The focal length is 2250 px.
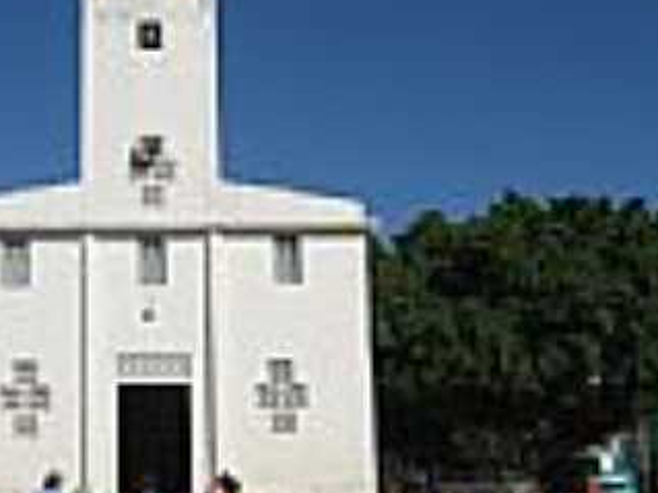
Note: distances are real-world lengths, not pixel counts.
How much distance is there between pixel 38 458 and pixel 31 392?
4.17 ft

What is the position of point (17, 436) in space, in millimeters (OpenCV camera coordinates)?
(-5873, 3579, 42217)

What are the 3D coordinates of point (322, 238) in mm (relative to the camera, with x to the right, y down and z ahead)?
(-119, -159, 43295)

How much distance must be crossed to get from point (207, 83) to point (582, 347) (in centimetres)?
2039

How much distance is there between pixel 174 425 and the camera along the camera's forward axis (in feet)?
141

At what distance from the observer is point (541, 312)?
62.1m

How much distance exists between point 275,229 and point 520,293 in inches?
804

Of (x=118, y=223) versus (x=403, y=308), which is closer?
(x=118, y=223)

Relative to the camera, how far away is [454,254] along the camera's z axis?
65686mm

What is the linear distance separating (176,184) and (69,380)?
14.3 ft

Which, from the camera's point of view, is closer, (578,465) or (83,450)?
(83,450)

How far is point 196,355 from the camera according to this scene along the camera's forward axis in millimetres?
42783

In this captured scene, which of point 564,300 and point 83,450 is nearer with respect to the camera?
point 83,450

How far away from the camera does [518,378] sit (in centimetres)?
6124

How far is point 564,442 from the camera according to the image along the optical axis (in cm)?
6625

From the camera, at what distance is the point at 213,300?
42890 mm

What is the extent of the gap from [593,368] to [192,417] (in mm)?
20525

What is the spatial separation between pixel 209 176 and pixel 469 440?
29.9m

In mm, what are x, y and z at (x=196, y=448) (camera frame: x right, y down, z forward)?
(-2502, 3833, 42526)

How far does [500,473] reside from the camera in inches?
2991

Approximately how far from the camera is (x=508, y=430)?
217ft
